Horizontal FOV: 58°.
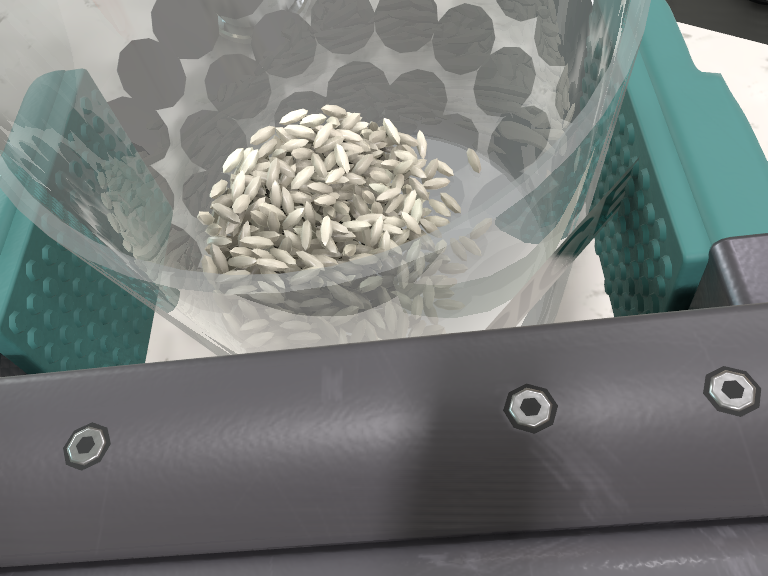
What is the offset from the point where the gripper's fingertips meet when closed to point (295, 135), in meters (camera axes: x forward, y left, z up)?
(0.035, 0.015, 0.004)

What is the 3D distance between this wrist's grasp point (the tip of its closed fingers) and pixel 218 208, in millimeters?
39

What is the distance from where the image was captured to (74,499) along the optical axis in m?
0.07

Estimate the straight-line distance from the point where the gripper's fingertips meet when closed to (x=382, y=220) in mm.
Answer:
39

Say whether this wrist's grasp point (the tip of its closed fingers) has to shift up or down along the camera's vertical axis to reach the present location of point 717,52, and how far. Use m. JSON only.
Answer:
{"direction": "up", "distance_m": 0.078}

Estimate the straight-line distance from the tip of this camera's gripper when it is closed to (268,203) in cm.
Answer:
4.0

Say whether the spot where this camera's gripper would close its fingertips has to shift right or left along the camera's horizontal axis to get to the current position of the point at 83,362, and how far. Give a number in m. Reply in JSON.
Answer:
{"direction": "left", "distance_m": 0.040}

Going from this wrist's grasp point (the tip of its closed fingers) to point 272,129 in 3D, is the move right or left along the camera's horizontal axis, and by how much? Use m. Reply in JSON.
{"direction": "left", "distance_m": 0.020}

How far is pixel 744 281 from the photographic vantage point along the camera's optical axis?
7.3cm

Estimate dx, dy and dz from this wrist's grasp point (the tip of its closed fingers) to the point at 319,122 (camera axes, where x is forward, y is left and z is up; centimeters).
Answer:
(3.9, 0.9, 0.8)

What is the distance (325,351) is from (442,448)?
0.052ft

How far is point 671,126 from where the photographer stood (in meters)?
0.09

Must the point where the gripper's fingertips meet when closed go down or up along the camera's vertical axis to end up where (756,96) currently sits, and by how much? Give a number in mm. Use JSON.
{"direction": "up", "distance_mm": 55}

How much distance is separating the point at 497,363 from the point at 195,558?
0.108 ft

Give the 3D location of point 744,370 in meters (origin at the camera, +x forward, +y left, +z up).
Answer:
(0.063, -0.033, -0.007)

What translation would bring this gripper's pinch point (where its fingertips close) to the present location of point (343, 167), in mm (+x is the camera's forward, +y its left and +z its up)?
(36, 4, -3)

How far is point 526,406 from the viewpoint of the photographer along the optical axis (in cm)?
6.3

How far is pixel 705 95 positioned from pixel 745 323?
39 mm

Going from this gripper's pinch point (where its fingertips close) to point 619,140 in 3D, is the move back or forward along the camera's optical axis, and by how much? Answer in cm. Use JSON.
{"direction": "back", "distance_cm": 2.7}

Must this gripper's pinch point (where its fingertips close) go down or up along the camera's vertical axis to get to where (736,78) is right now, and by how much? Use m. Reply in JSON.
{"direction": "up", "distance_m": 0.064}
